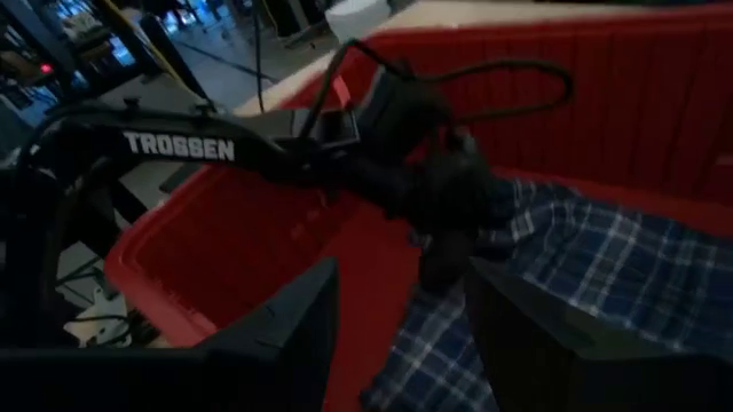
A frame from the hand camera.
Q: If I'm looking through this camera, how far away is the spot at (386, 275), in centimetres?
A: 47.2 centimetres
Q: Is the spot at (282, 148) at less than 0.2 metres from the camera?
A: Nope
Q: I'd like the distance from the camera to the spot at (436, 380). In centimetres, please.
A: 34.3 centimetres
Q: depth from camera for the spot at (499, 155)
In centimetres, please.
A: 52.6 centimetres
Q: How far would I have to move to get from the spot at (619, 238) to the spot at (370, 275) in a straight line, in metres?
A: 0.277 metres
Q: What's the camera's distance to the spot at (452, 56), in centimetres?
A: 46.5 centimetres
